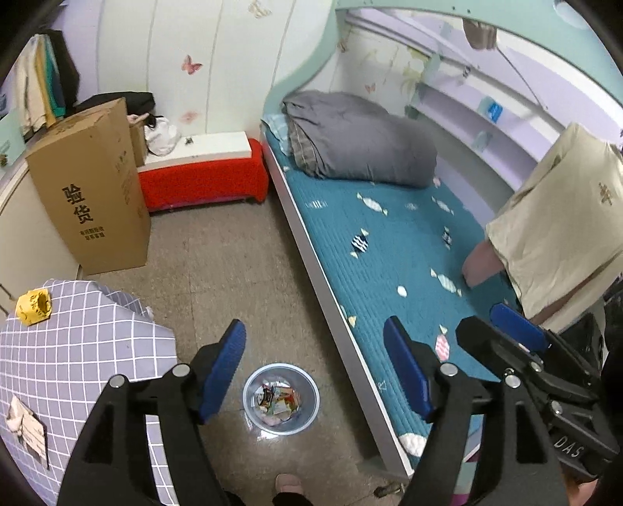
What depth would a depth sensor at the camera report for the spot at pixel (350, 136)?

102.8 cm

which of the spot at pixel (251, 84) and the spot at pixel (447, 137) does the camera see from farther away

The spot at pixel (447, 137)

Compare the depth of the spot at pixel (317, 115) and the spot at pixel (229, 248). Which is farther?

The spot at pixel (229, 248)

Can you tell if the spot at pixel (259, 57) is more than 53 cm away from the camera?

Yes

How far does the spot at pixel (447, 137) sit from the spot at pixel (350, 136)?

94.2 cm

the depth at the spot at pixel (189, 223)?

131.5 cm

